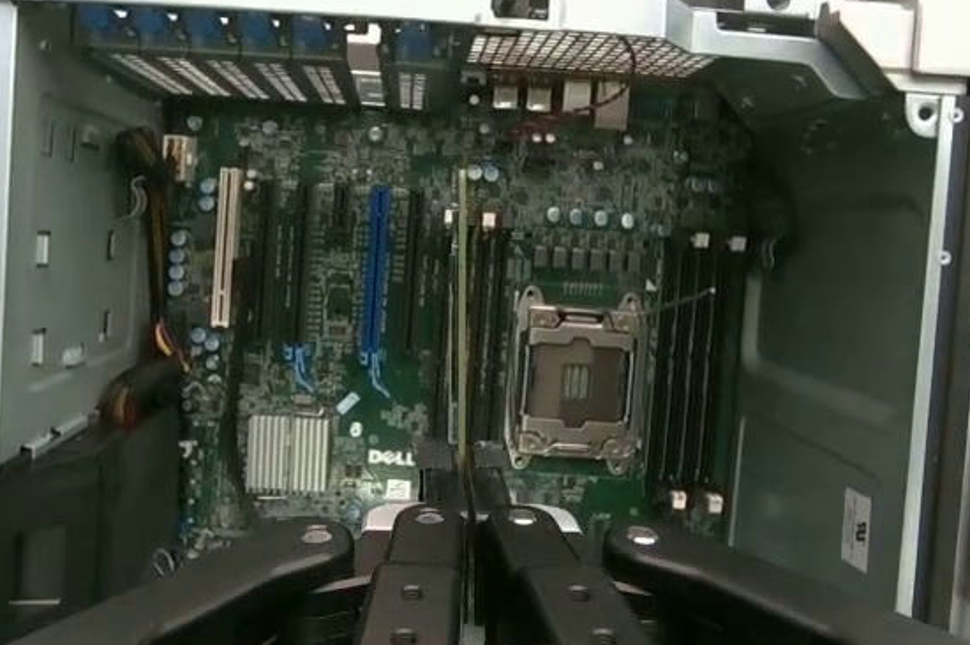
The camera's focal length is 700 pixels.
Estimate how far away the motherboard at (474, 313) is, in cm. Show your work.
Actual size: about 30.7 cm
Edge pixels: (177, 326), (730, 302)
Size in pixels = sqrt((730 - 177)^2 + (326 - 302)^2) = 554 px
Depth = focal length * actual size / size in pixels = 700 * 30.7 / 554 = 38.8 cm
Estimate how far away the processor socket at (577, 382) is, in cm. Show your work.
Actual size: about 8.3 cm
Edge pixels: (570, 456), (584, 309)
Size in pixels = sqrt((584 - 570)^2 + (456 - 309)^2) = 148 px
Depth = focal length * actual size / size in pixels = 700 * 8.3 / 148 = 39.3 cm
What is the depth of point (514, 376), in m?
0.387
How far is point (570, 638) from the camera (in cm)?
7.4
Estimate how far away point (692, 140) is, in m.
0.388
